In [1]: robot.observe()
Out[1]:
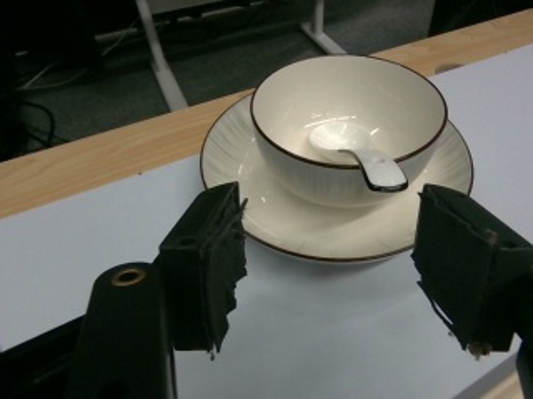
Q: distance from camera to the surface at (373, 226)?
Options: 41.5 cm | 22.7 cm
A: 22.7 cm
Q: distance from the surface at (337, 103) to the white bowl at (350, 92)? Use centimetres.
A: 1.2 cm
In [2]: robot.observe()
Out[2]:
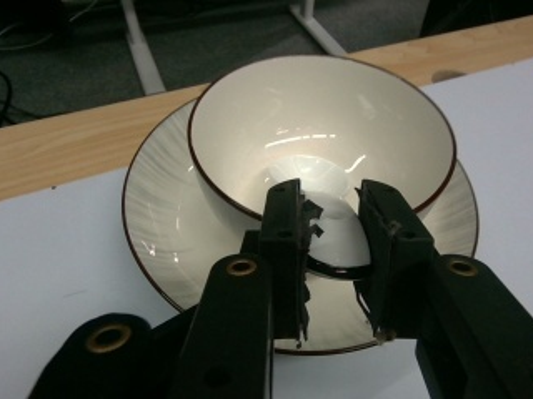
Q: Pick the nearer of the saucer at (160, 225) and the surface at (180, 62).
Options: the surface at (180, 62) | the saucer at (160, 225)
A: the saucer at (160, 225)
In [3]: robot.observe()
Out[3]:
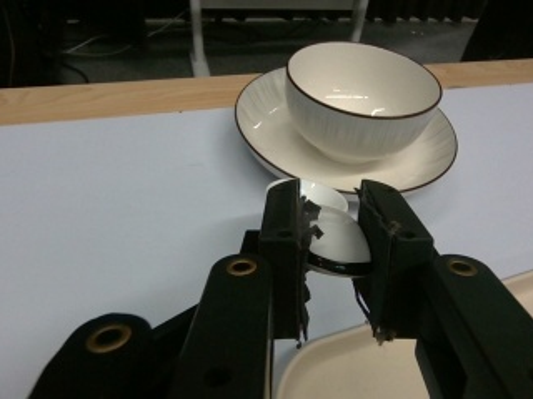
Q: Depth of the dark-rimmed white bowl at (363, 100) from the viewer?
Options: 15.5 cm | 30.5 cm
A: 30.5 cm
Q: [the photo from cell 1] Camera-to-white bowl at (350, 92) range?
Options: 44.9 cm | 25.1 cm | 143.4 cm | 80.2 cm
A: 25.1 cm
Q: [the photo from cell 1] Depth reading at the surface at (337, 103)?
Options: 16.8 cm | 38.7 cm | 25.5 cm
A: 25.5 cm
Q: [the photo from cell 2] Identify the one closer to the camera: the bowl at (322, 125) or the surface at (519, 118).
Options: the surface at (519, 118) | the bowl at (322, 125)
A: the bowl at (322, 125)
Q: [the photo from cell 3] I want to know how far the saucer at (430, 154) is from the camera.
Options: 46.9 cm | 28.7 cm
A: 28.7 cm
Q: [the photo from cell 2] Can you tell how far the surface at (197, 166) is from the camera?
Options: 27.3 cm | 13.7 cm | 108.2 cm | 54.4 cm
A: 13.7 cm
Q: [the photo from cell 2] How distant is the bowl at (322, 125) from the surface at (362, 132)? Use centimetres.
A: 2.2 cm
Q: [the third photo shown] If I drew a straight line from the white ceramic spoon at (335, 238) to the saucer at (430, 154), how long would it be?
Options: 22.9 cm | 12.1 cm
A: 22.9 cm
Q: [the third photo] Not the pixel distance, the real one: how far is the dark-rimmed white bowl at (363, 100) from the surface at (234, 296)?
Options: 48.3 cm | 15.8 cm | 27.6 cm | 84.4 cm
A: 27.6 cm
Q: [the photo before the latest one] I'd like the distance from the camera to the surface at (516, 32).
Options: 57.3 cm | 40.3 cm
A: 40.3 cm
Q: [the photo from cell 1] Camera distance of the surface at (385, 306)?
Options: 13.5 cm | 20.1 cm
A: 20.1 cm
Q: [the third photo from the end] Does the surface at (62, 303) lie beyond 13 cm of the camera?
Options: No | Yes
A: Yes
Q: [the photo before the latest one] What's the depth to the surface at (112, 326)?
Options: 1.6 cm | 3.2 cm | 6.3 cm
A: 6.3 cm
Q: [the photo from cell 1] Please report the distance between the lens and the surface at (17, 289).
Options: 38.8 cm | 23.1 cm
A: 23.1 cm
